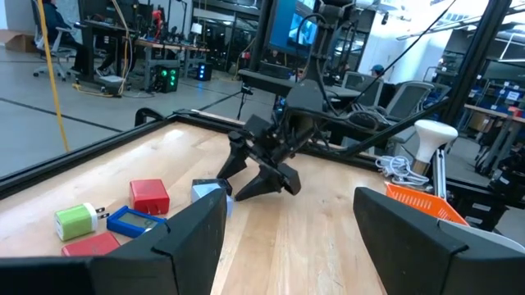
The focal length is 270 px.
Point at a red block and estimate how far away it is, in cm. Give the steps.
Location: (148, 195)
Edges: (130, 197), (168, 197)
Size in pixels = 168 - 130 = 38 px
Actual size ≈ 5.1 cm
Distance = focal length × actual size / size in pixels = 270 × 5.1 / 38 = 36.2 cm
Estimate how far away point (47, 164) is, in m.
0.410
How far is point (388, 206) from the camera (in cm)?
8.5
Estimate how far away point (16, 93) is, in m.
3.148
